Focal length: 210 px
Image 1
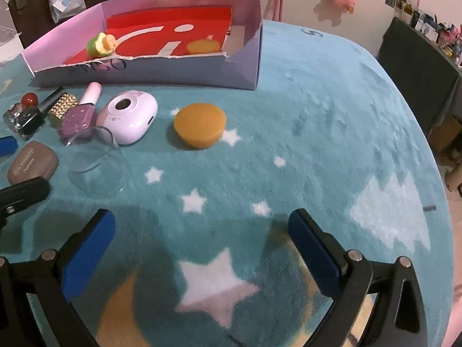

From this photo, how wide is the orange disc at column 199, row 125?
approx. 1.5 inches
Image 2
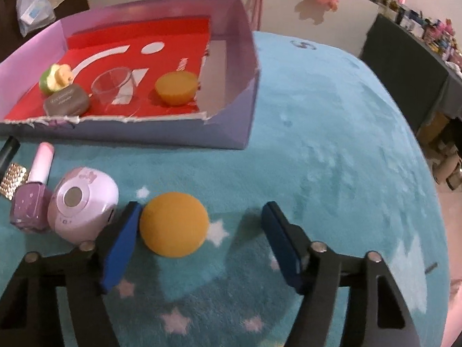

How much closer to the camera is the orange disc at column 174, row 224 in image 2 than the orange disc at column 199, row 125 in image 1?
1.6 inches
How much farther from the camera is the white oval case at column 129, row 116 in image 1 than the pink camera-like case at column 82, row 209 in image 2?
1.8 inches
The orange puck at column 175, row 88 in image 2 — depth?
approx. 6.9 inches
